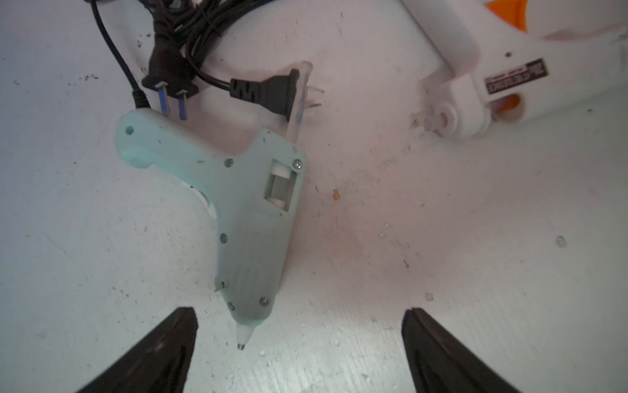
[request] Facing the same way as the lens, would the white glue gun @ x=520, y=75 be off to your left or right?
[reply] right
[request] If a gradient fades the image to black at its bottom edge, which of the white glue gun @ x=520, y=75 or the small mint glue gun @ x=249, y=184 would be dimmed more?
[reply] the small mint glue gun
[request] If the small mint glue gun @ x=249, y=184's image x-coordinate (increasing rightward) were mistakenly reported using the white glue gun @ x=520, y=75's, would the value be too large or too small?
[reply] too large
